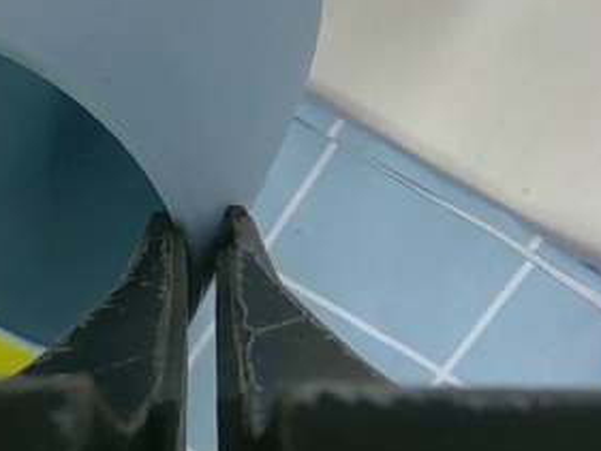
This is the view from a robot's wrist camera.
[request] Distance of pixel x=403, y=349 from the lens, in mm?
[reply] 323 millimetres
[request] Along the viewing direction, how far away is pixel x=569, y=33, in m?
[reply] 0.285 metres
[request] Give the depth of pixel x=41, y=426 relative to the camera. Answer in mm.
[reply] 33 millimetres
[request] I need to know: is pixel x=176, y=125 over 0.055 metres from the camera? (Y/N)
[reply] Y
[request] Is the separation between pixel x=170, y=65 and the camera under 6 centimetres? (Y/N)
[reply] N
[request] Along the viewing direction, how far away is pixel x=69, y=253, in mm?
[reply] 181 millimetres
